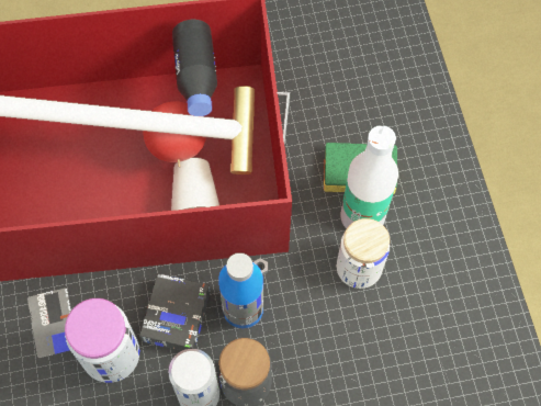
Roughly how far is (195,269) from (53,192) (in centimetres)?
23.3

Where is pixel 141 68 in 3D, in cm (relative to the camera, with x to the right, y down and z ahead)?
(-18.8, -19.5, 135.8)

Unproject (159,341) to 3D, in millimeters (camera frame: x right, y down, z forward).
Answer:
(-142, 178, 1201)

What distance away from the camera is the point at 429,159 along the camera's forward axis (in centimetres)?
133.1

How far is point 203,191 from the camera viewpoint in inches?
48.78

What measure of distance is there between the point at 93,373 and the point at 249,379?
204 mm

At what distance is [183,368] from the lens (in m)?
1.075

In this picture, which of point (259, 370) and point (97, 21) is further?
point (97, 21)

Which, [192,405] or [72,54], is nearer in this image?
[192,405]

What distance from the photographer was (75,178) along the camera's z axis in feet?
4.311

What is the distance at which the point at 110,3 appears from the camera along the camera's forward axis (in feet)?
8.353

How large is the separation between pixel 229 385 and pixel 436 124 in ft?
1.620

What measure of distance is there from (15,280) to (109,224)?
22.0cm

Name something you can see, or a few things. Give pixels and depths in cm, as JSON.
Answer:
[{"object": "box", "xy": [175, 313], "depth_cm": 120.9}, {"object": "bottle", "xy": [194, 65], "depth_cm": 118.7}, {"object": "jar", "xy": [102, 340], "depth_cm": 109.0}]

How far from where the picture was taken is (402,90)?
54.13 inches

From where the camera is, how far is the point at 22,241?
1.138 meters

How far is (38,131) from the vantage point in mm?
1344
